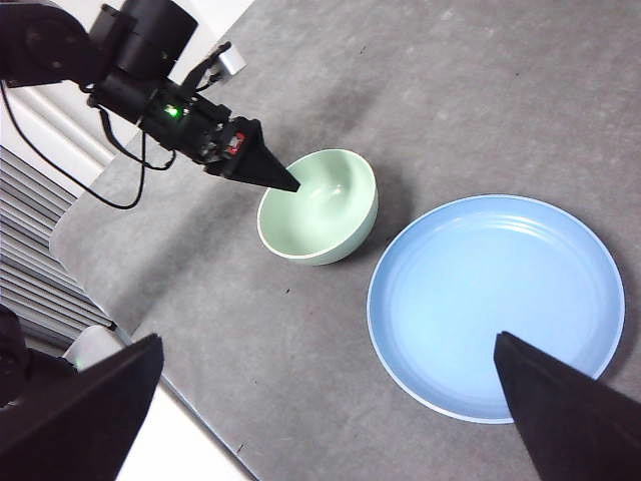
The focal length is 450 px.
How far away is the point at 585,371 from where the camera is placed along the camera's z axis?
324 millimetres

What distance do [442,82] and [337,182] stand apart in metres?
0.179

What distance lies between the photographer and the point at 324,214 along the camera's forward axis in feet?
1.679

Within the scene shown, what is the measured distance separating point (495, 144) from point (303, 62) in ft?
1.136

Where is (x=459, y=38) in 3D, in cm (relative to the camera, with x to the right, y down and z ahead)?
(16.4, -25.2, 56.9)

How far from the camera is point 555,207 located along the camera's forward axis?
382 mm

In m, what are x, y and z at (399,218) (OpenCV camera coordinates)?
(0.074, -0.021, 0.471)

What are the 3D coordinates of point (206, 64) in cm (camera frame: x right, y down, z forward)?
(-10.9, -15.7, 40.6)

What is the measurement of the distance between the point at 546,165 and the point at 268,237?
0.931 ft

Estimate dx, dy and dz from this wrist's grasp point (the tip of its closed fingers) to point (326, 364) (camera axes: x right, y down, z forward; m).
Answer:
(-0.003, 0.088, 0.301)

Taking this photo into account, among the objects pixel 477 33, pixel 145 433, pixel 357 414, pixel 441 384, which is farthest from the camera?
pixel 477 33

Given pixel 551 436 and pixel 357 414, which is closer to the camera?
pixel 551 436

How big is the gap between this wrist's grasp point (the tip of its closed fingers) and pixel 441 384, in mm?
272

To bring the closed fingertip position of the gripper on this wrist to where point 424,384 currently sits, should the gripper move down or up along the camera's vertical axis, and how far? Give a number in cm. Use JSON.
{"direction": "down", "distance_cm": 8.8}

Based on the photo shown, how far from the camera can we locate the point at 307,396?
41.6 centimetres

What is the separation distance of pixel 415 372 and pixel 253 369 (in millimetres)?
168

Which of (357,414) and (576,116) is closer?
(357,414)

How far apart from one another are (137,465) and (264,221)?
10.96 inches

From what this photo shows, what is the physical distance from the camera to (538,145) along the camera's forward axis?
44.7cm

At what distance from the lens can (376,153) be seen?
53.2 cm

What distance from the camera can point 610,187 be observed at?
0.397 meters

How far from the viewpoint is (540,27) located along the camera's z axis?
522 mm

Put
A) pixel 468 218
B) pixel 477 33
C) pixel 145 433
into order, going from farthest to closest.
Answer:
pixel 477 33, pixel 145 433, pixel 468 218

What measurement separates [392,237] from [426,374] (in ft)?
0.476

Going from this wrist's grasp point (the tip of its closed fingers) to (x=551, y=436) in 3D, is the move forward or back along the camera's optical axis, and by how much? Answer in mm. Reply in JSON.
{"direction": "back", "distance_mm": 26}

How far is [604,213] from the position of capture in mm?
388

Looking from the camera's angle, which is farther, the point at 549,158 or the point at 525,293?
the point at 549,158
